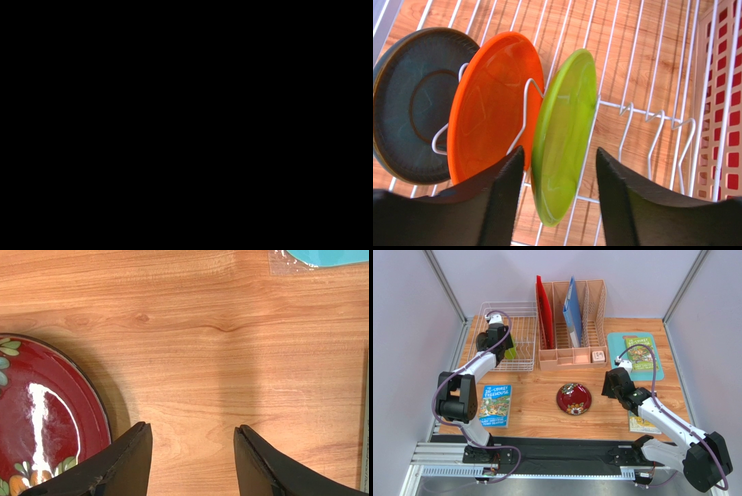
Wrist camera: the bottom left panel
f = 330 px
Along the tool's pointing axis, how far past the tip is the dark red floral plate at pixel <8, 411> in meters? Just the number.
0.062

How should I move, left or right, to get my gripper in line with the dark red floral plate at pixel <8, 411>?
left

